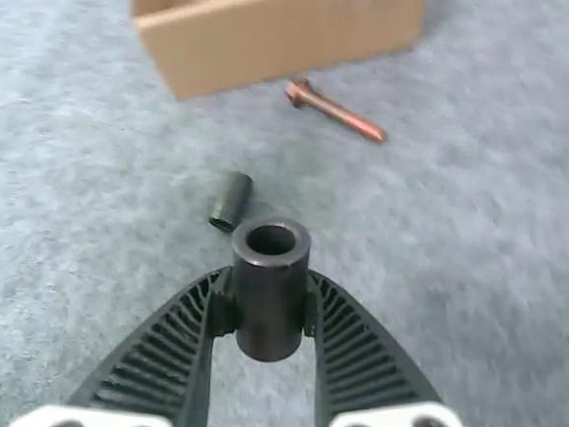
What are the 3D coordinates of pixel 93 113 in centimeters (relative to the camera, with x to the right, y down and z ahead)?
(-14.8, -7.7, 34.5)

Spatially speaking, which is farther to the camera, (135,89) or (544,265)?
(135,89)

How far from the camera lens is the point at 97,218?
29.5 cm

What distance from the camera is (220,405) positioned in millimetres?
226

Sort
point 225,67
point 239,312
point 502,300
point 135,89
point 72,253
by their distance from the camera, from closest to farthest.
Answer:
point 239,312 → point 502,300 → point 72,253 → point 225,67 → point 135,89

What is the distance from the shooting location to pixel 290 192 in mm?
279

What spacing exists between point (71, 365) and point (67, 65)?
0.26 metres

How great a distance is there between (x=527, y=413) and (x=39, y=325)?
0.27 m

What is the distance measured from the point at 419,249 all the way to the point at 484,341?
0.186 ft

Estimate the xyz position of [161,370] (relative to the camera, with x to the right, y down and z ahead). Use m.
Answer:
(-0.024, 0.031, 0.087)

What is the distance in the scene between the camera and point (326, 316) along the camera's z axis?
10.9 cm

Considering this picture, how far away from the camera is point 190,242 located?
274mm

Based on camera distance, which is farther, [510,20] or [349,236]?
[510,20]

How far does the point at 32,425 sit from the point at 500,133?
0.28 meters

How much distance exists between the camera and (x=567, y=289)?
0.22 metres

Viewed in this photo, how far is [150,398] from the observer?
0.08 m

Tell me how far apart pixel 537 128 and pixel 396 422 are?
0.840ft

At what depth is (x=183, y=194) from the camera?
29.3 centimetres

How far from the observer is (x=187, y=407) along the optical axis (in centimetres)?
8.0

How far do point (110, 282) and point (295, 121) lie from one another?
15.9 cm

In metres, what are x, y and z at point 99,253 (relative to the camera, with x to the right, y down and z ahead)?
(-0.117, 0.025, 0.282)

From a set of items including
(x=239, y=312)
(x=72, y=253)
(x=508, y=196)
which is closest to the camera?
(x=239, y=312)
